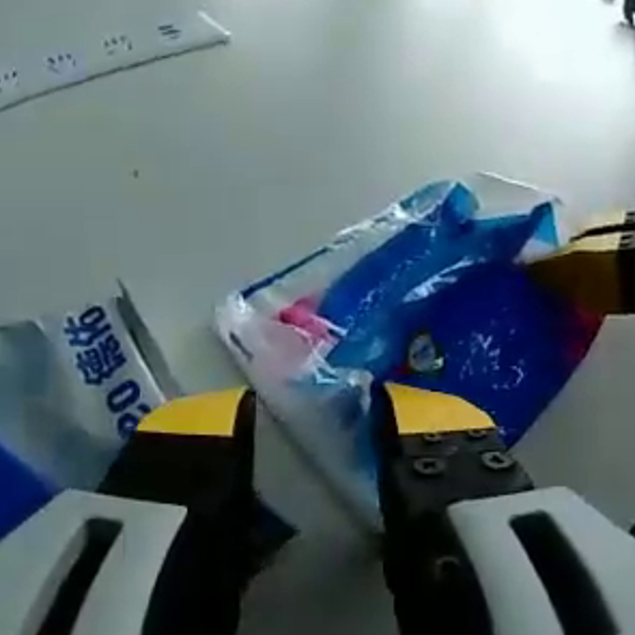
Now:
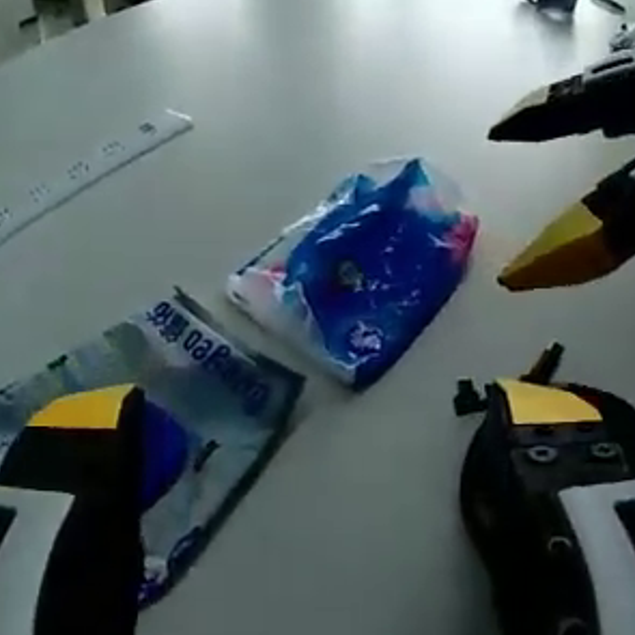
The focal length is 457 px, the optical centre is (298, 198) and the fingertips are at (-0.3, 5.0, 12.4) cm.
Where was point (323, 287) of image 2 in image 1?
[387, 374]
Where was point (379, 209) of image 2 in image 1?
[485, 262]
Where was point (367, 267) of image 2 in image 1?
[448, 350]
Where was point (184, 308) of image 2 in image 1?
[124, 330]
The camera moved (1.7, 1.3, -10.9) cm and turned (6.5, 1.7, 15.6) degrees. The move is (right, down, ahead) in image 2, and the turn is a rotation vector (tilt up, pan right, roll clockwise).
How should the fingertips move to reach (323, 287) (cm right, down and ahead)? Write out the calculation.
Match in image 1: (387, 374)
Lens distortion: large, but it mostly cancels out here
With the camera's turn undone = (387, 374) rotated by (-6.5, -1.7, -15.6) degrees = (430, 404)
Parallax in y = 404 - 287 = 117 px
Pixels from centre = 404 - 198 = 206 px
Depth = (focal length * move down - pixels from centre * move ahead) / parallax = (457 * 1.3 - 206 * (-10.9)) / 117 = (594.1 - (-2245.4)) / 117 = 2839.5 / 117 = 24.3 cm
Right of the camera = (x - centre x) * depth / focal length = (323 - 298) * 24.3 / 457 = 1.3 cm
Down from the camera = (y - centre y) * depth / focal length = (287 - 198) * 24.3 / 457 = 4.7 cm
From the fingertips = (right, down, depth) - fingertips = (1.3, 4.7, 24.3) - (-0.3, 5.0, 12.4) = (1.6, -0.3, 11.9) cm
Between the fingers? no
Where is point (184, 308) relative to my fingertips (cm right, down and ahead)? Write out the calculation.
Match in image 1: (124, 330)
Lens distortion: large, but it mostly cancels out here
With the camera's turn undone = (124, 330) rotated by (-6.5, -1.7, -15.6) degrees = (152, 437)
Parallax in y = 437 - 308 = 129 px
Pixels from centre = 437 - 198 = 239 px
Depth = (focal length * move down - pixels from centre * move ahead) / parallax = (457 * 1.3 - 239 * (-10.9)) / 129 = (594.1 - (-2605.1)) / 129 = 3199.2 / 129 = 24.8 cm
Right of the camera ≈ -6.5 cm
Down from the camera ≈ 6.2 cm
From the fingertips = (right, down, depth) - fingertips = (-6.5, 6.2, 24.8) - (-0.3, 5.0, 12.4) = (-6.2, 1.2, 12.4) cm
Between the fingers? no
